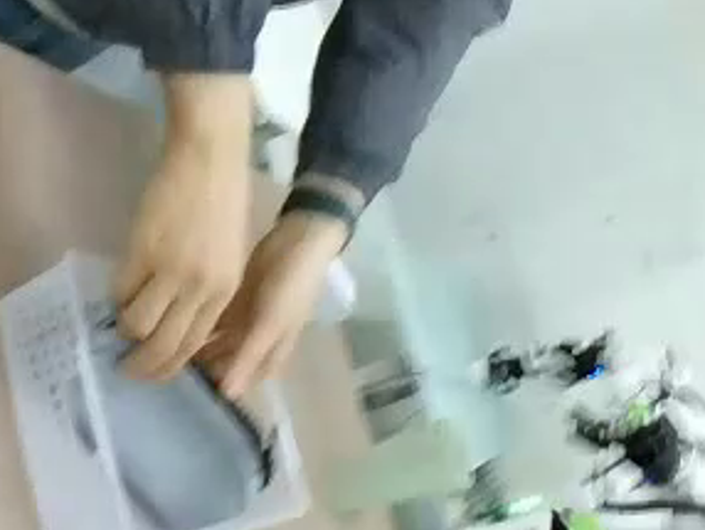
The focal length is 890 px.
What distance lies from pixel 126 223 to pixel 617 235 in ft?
10.23

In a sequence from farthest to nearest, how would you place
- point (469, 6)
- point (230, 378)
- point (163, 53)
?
1. point (469, 6)
2. point (230, 378)
3. point (163, 53)

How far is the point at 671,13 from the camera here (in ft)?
12.01

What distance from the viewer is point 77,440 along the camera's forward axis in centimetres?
55.2

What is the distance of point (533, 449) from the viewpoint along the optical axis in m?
3.42

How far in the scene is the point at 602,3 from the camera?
353.3cm

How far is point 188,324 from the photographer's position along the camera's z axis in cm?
55.6

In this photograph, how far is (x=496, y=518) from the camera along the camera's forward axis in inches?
91.19

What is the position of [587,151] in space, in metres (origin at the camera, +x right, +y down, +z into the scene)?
(1.014, -0.481, 3.728)

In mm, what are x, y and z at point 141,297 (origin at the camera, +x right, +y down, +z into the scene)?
(-131, 20, 546)

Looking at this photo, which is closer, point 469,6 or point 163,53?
point 163,53

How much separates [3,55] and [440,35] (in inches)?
15.51

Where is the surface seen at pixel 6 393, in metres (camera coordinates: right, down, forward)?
(-0.234, 0.088, 0.572)

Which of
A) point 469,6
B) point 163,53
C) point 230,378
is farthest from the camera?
point 469,6

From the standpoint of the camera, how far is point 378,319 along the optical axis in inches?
81.60

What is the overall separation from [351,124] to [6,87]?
29.7cm

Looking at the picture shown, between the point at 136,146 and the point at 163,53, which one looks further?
the point at 136,146

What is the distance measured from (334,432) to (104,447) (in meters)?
0.62

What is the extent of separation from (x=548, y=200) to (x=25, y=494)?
340.0 cm

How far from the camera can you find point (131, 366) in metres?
0.57

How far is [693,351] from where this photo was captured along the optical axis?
11.381 feet

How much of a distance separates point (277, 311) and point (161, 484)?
0.17m
